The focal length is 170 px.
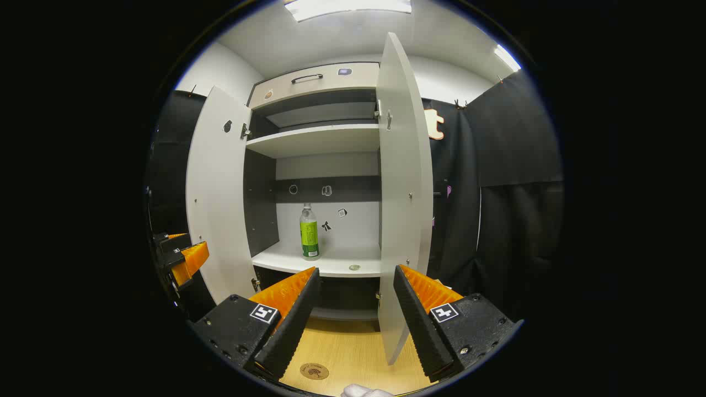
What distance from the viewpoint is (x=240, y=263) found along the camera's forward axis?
1.476 ft

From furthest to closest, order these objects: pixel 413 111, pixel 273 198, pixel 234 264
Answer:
1. pixel 273 198
2. pixel 234 264
3. pixel 413 111

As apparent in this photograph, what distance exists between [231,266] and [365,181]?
0.683 m

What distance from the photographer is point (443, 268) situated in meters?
0.981

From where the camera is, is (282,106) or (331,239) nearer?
(282,106)

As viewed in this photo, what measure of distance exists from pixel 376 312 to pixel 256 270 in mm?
505

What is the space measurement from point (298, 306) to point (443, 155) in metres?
1.124

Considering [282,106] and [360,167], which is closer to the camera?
[282,106]

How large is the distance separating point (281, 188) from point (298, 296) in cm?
77.1

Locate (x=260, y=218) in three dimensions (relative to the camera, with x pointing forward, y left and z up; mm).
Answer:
(616, 389, -33)

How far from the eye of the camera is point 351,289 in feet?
2.160

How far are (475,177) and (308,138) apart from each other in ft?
3.447

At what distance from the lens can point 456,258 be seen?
3.142 ft

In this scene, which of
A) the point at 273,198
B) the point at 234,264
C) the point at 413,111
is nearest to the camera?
the point at 413,111

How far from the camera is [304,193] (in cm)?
77.0

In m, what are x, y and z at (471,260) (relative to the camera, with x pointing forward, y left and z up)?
(0.937, -0.874, -0.410)

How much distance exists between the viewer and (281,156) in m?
0.684

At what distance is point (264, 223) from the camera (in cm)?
65.1

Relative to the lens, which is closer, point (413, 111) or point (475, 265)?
point (413, 111)

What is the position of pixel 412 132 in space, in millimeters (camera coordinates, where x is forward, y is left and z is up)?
(189, -79, 120)

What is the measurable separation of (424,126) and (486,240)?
42.97 inches

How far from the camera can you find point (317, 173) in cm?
75.6

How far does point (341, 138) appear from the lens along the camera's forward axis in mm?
517
